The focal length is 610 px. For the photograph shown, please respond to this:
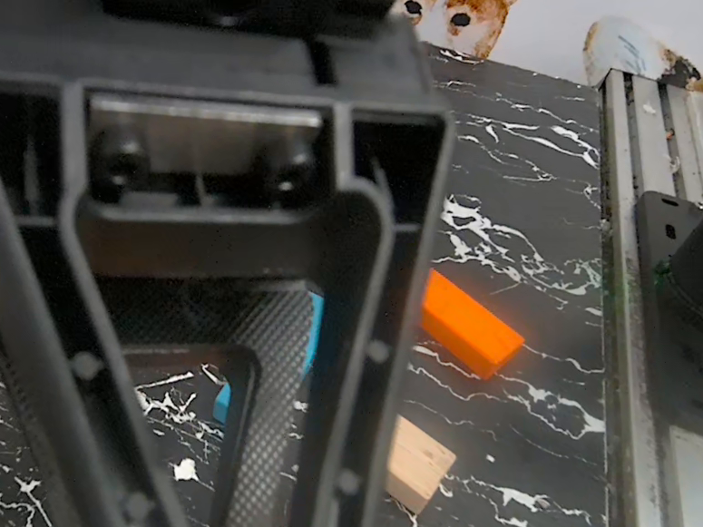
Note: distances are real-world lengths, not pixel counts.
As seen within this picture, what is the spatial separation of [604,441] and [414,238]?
302 millimetres

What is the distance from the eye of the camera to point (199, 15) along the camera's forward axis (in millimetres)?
71

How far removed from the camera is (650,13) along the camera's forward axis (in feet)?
2.044

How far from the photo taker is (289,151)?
7.3 cm

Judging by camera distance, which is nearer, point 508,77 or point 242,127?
point 242,127

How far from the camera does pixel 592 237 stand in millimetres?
468

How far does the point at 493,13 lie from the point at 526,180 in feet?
0.700

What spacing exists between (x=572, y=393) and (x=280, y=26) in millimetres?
324

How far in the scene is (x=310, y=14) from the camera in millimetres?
77

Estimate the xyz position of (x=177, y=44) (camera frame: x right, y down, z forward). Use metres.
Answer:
(-0.020, -0.023, 0.069)

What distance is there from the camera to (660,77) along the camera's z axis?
2.131 ft

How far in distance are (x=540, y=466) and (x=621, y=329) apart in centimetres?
12.1

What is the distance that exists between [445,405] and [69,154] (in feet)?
0.959

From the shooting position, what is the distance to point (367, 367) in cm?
7.3

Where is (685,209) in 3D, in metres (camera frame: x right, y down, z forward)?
(0.219, -0.031, 0.494)

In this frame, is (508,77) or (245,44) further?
(508,77)

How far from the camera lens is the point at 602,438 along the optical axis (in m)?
0.343

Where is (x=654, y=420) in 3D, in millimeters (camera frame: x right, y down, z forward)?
(150, 78, 357)

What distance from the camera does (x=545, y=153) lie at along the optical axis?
0.533 m

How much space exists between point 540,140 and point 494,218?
11.8 centimetres
